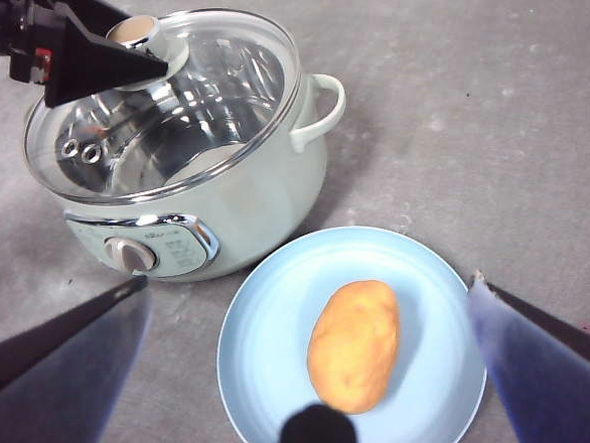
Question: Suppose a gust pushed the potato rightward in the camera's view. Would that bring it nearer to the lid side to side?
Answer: no

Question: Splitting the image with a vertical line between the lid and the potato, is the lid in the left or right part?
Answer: left

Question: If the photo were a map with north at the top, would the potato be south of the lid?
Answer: yes

